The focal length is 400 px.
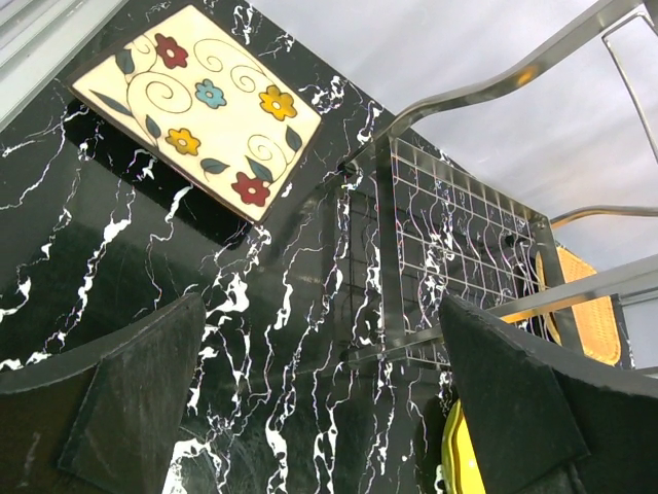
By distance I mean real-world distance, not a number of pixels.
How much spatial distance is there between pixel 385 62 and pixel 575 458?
2.037ft

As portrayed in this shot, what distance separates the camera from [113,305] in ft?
1.088

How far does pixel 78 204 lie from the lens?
13.55 inches

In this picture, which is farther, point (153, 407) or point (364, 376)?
point (364, 376)

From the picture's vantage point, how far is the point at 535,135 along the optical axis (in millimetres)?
647

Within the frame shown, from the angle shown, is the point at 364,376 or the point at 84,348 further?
the point at 364,376

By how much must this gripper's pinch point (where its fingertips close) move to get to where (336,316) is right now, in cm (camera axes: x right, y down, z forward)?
(0.9, 5.5, 30.8)

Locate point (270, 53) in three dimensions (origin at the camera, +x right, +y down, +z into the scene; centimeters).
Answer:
(-8.3, -27.6, 55.6)

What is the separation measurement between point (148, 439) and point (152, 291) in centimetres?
27.8

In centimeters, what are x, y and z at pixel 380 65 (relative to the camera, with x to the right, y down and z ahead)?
(7.7, -28.1, 60.5)

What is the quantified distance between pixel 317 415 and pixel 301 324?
0.300 feet

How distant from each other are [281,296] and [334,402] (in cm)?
12.3

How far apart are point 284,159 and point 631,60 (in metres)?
0.479

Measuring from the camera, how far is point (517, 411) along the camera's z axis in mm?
90

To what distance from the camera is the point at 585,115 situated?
1.969 feet

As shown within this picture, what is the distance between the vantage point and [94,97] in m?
0.353

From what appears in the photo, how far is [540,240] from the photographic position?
0.689 metres

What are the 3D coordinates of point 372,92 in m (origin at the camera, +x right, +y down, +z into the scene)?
(0.068, -0.257, 0.648)

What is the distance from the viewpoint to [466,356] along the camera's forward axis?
0.401ft

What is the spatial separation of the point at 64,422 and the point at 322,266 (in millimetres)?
406

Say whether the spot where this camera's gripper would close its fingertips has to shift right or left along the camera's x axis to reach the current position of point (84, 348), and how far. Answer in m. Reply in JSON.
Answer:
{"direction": "left", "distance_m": 0.054}

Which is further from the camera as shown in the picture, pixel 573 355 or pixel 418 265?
pixel 418 265

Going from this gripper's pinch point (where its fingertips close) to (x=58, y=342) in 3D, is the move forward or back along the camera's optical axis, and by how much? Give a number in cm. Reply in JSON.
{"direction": "forward", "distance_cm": 15.2}

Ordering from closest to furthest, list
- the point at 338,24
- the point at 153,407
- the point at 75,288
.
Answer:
the point at 153,407 → the point at 75,288 → the point at 338,24

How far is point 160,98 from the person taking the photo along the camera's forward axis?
1.310 ft

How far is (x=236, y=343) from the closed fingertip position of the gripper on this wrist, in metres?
0.255

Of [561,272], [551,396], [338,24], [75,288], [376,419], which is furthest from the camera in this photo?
[561,272]
